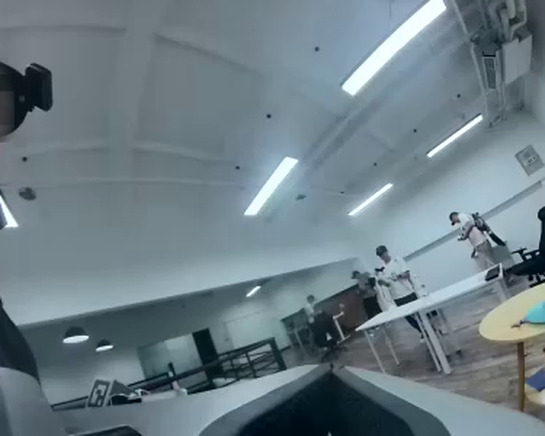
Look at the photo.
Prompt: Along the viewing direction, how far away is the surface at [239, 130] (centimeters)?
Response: 353.1 centimeters.

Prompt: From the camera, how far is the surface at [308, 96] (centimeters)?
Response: 320.6 centimeters.

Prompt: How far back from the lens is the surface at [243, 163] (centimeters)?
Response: 416.7 centimeters.

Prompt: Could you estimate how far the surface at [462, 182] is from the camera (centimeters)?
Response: 425.3 centimeters.

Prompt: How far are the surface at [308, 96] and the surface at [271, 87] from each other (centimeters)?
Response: 59.9 centimeters.

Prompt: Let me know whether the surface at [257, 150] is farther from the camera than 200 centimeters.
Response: Yes.

